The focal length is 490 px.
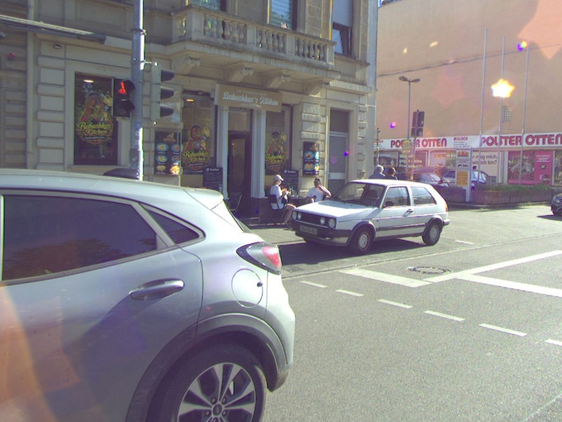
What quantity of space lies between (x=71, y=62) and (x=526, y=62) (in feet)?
123

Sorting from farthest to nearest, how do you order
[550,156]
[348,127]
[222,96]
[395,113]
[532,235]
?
[395,113]
[550,156]
[348,127]
[532,235]
[222,96]

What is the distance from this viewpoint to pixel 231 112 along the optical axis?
15.2 m

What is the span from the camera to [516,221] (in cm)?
1626

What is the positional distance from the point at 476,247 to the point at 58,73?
9570 millimetres

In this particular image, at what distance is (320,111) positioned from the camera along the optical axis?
47.4 ft

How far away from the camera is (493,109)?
40.3m

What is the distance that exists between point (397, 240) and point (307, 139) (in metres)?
4.21

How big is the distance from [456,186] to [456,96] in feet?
80.1

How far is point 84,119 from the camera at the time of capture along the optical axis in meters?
10.4

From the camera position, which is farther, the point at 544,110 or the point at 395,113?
the point at 395,113

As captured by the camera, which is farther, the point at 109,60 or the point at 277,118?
the point at 277,118

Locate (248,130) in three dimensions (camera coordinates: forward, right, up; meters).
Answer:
(13.16, -0.88, 2.10)

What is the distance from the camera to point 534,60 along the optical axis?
122ft

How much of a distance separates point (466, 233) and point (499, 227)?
2.34 metres

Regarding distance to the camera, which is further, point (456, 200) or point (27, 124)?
point (456, 200)

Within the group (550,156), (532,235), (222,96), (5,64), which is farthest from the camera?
(550,156)

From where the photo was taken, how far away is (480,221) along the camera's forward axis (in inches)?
625

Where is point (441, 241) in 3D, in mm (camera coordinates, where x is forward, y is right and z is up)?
(11483, 3772, -682)

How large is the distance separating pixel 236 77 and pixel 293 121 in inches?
102

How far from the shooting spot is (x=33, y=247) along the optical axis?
333 cm

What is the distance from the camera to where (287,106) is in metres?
13.9

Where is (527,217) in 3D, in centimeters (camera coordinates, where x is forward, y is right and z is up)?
(1760, 894, -22)
